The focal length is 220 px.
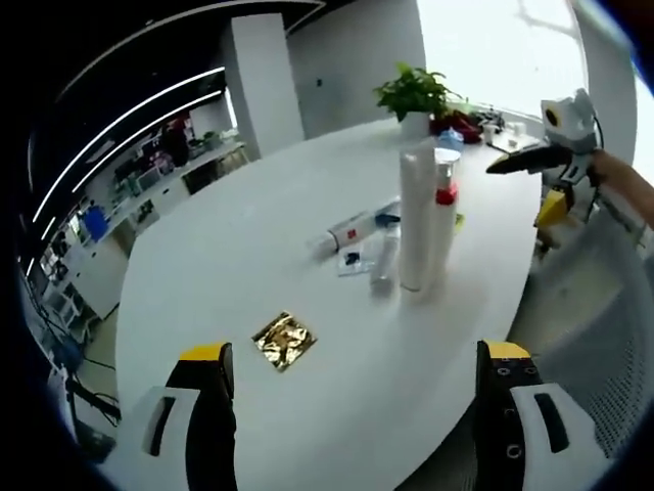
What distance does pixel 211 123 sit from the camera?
11.384ft

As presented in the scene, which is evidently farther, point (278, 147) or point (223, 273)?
point (278, 147)

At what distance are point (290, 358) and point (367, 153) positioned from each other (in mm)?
706

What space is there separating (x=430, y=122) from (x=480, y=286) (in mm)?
910

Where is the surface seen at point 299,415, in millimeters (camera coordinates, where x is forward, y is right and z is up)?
(172, -50, -168)

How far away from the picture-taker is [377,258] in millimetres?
301

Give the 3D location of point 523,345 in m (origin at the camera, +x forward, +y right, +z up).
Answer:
(0.177, 0.210, -0.111)

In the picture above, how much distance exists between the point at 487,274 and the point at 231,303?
15.34 inches

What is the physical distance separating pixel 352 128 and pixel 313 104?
78.30 inches

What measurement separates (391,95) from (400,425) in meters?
1.07

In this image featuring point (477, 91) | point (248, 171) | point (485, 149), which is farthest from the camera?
point (477, 91)

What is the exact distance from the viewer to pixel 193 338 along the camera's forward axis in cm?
25.3

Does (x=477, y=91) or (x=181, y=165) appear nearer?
(x=477, y=91)

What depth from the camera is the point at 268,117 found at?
7.028 feet

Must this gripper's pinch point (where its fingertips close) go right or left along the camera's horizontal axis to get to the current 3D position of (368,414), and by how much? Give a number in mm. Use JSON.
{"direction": "right", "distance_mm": 22}

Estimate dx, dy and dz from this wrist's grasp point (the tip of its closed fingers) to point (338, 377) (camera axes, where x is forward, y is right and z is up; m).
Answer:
(0.078, -0.007, -0.083)

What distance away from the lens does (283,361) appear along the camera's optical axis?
223mm

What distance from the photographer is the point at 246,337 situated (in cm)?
25.1

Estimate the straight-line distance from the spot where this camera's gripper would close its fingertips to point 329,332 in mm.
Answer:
131

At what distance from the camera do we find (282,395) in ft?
0.63

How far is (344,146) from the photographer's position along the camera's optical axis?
2.808ft

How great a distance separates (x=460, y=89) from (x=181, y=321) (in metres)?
2.49

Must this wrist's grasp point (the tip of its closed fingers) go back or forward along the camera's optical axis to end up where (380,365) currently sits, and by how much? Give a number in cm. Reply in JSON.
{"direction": "forward", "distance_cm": 8.1}

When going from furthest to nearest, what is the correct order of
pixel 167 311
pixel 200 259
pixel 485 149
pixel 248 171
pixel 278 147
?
pixel 278 147
pixel 248 171
pixel 485 149
pixel 200 259
pixel 167 311

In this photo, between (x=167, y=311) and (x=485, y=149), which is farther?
(x=485, y=149)

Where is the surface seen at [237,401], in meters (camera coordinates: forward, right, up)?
(0.184, -0.129, -0.174)

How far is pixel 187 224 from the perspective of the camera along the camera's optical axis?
1.857 feet
